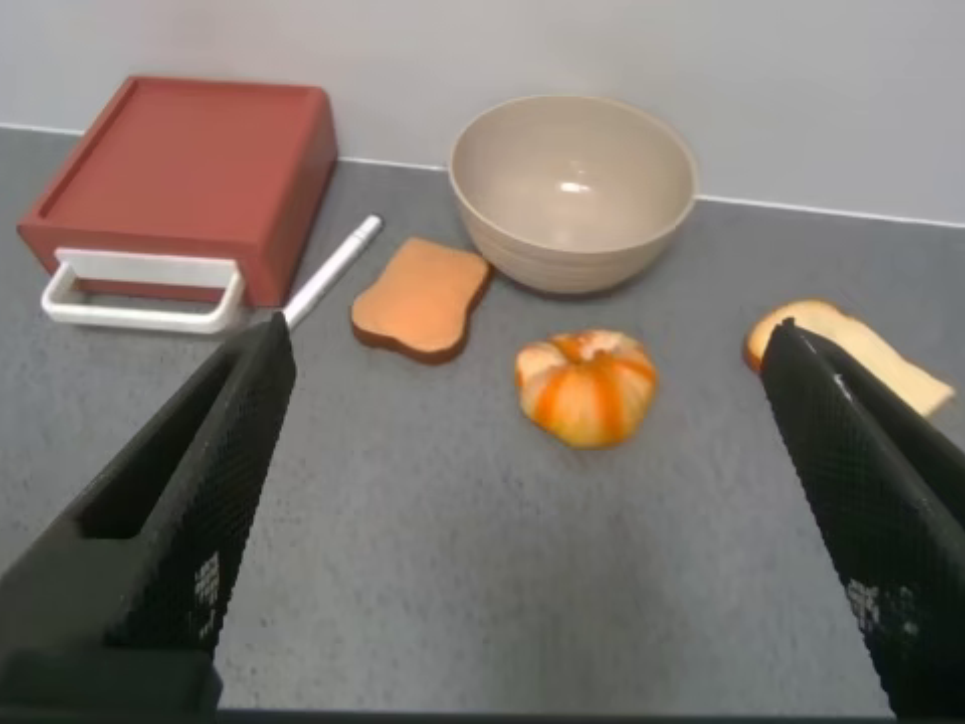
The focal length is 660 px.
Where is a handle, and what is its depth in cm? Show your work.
Position in the image: (83, 264)
Edges: (48, 285), (240, 298)
Span in the image = √((240 − 48)² + (298 − 285)²) = 192 px
Physical span ≈ 15.5 cm
Depth = focal length × physical span / span in the image = 660 × 15.5 / 192 = 53.3 cm
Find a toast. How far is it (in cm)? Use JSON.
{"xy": [927, 393], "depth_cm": 48.8}
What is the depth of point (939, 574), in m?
0.077
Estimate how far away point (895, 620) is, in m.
0.086
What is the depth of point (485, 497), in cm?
45.6
